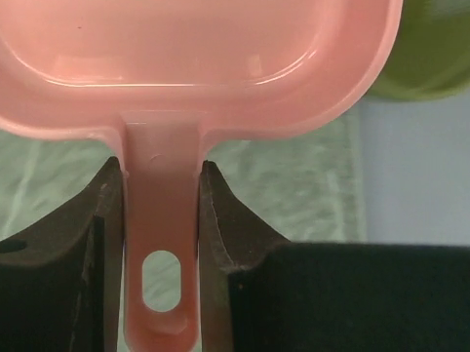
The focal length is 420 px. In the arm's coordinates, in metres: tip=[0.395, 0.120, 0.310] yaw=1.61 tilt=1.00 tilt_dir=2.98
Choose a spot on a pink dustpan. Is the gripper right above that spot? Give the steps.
Pink dustpan: at (157, 19)
Going straight down, the gripper lands at: (164, 169)
Offset right in the picture ≈ -0.005 m
Offset up in the picture ≈ 0.051 m
Picture right, in the arm's axes = (cos(yaw), sin(yaw)) = (cos(1.61), sin(1.61)) = (-0.039, 0.999)
Picture up, in the arm's axes = (-sin(yaw), cos(yaw)) = (-0.999, -0.039)
Move = offset right × picture right + offset up × picture up = -0.005 × (-0.039, 0.999) + 0.051 × (-0.999, -0.039) = (-0.051, -0.007) m
Target = tip + move = (0.395, 0.120) + (-0.051, -0.007) = (0.344, 0.113) m
Distance to move = √((-0.051)² + (-0.007)²) = 0.051 m
Lined up (within 0.02 m)? 0.051 ≥ 0.02, so no
